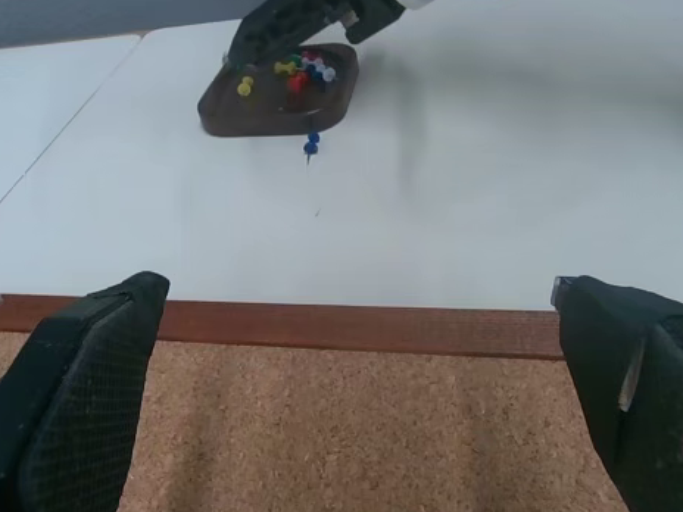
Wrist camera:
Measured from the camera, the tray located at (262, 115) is 350 millimeters away.
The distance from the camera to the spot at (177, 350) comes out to 228 millimeters.
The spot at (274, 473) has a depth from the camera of 183 millimeters.
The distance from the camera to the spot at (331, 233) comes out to 286 millimeters.
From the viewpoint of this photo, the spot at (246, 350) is 223 millimeters away.
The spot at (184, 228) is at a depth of 306 millimeters.
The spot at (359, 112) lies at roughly 364 millimeters from the camera.
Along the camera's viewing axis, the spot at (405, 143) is 333 millimeters out.
